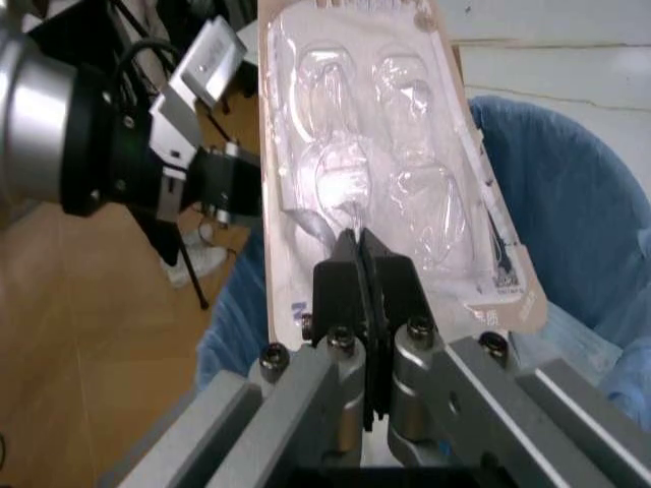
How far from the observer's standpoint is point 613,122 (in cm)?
36.7

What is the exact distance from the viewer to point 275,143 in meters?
0.192

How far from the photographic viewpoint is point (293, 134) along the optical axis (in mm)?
191

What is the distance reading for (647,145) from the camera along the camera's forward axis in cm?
33.7

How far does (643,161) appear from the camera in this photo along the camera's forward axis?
1.072 ft

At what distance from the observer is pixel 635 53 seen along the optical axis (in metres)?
0.427

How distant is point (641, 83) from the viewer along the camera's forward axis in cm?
39.2

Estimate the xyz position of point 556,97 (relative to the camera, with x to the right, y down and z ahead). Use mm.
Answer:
(302, -143, 417)

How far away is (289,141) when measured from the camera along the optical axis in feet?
0.625

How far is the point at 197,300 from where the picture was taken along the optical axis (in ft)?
4.856

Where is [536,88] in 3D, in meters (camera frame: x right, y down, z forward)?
(0.288, -0.158, 0.436)
